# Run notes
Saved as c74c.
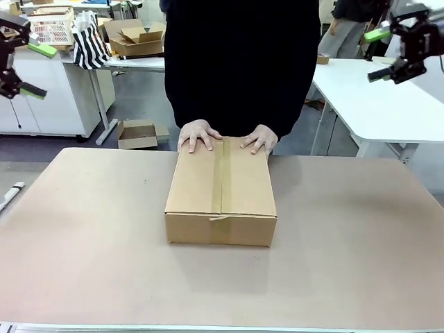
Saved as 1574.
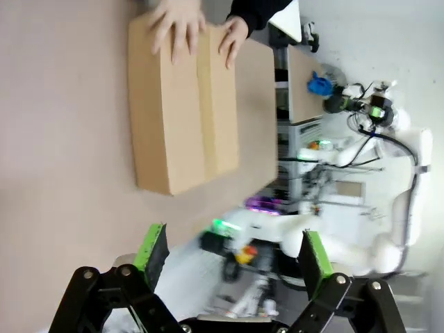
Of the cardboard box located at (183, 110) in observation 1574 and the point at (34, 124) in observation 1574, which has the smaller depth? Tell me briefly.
The point at (34, 124) in observation 1574, it seems.

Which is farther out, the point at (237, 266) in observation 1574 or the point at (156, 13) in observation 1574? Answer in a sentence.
The point at (237, 266) in observation 1574 is deeper.

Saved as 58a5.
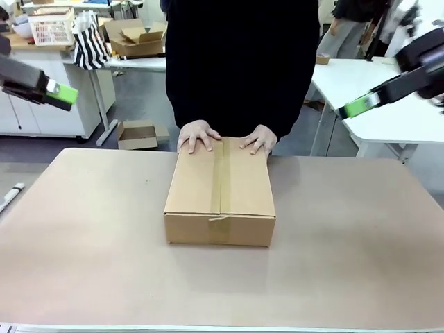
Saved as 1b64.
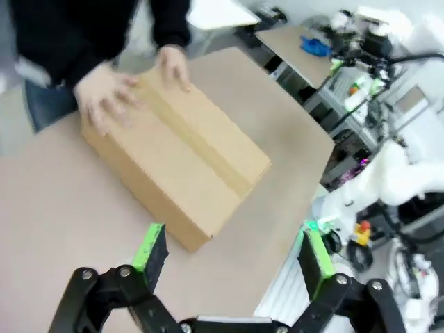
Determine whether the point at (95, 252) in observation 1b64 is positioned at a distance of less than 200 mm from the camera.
no

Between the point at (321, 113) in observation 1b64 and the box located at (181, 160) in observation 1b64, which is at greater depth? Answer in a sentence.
The point at (321, 113) in observation 1b64 lies farther out.

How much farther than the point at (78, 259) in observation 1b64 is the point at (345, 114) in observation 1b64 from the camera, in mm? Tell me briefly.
Approximately 1162 mm.

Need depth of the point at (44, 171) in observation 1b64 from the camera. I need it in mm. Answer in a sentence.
That's 421 mm.

